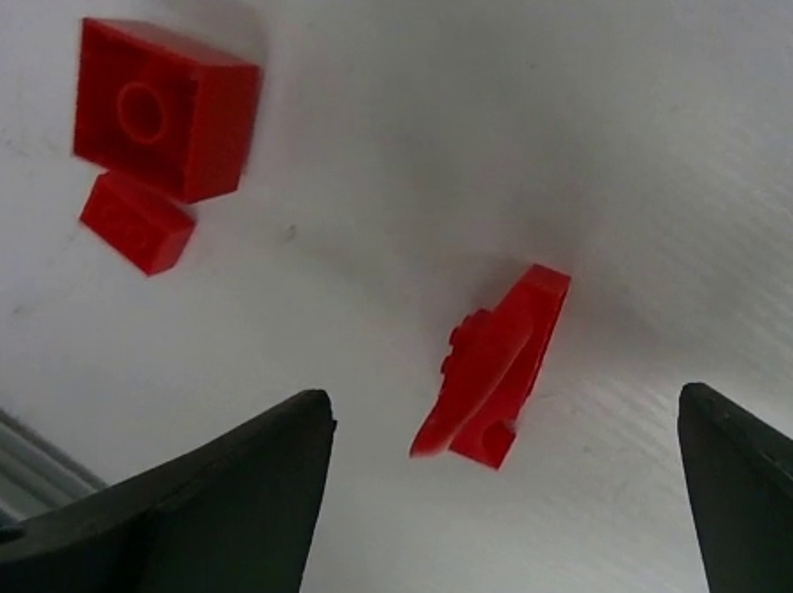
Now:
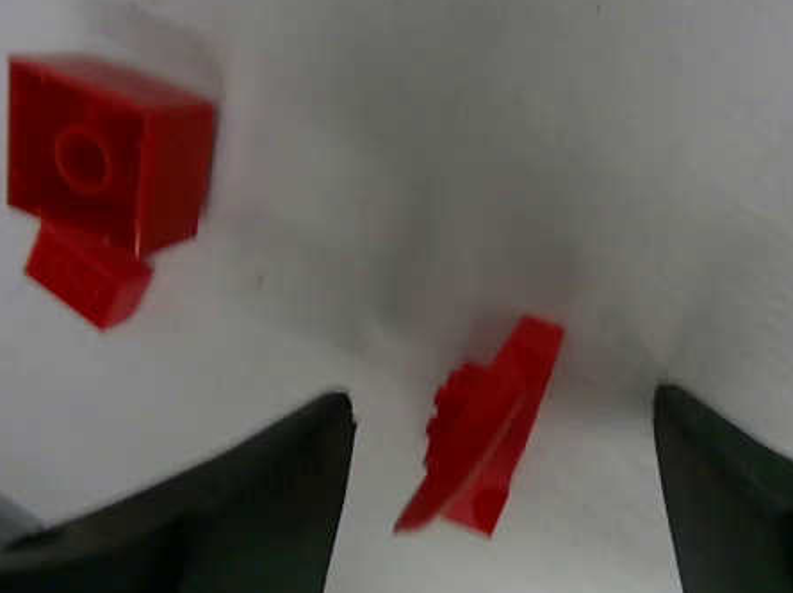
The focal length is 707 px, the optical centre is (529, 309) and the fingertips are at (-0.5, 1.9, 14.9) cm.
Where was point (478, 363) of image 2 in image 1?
[489, 309]
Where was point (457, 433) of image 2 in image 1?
[465, 371]
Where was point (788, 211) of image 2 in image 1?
[774, 169]
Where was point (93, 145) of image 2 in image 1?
[152, 99]
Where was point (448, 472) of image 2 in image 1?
[457, 408]
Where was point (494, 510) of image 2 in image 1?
[502, 445]
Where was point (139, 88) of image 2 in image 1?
[195, 49]
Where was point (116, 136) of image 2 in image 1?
[172, 92]
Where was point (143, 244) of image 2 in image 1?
[191, 192]
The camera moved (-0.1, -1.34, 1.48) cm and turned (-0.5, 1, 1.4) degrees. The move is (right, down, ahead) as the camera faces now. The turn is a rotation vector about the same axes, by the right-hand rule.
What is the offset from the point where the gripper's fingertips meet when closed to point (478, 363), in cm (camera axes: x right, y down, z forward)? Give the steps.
In image 1: (489, 309)
Lens distortion: small
With the camera's turn undone = (489, 309) rotated by (0.5, -1, -1.4) degrees = (477, 304)
Shift in y = 304 - 363 = -59 px
Pixels from centre = 304 - 309 = -5 px
Depth = (focal length · move down - pixels from centre · move ahead) / shift = (707 · (-1.34) - (-5) · 1.48) / (-59) = (-947.38 - (-7.4)) / (-59) = -939.98 / (-59) = 15.9 cm
Right of the camera = (x - centre x) · depth / focal length = (478 - 529) · 15.9 / 707 = -1.1 cm
Down from the camera = (y - centre y) · depth / focal length = (363 - 309) · 15.9 / 707 = 1.2 cm
Offset = (right, down, depth) - fingertips = (-1.1, 1.2, 15.9) - (-0.5, 1.9, 14.9) = (-0.6, -0.7, 1.0) cm
Between the fingers? maybe
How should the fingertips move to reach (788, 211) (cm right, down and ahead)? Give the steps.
In image 1: (774, 169)
Lens distortion: small
With the camera's turn undone = (774, 169) rotated by (0.5, -1, -1.4) degrees = (757, 158)
Shift in y = 158 - 211 = -53 px
Pixels from centre = 158 - 309 = -151 px
Depth = (focal length · move down - pixels from centre · move ahead) / shift = (707 · (-1.34) - (-151) · 1.48) / (-53) = (-947.38 - (-223.48)) / (-53) = -723.9 / (-53) = 13.7 cm
Right of the camera = (x - centre x) · depth / focal length = (788 - 529) · 13.7 / 707 = 5.0 cm
Down from the camera = (y - centre y) · depth / focal length = (211 - 309) · 13.7 / 707 = -1.9 cm
Offset = (right, down, depth) - fingertips = (5.0, -1.9, 13.7) - (-0.5, 1.9, 14.9) = (5.5, -3.8, -1.2) cm
Between the fingers? no
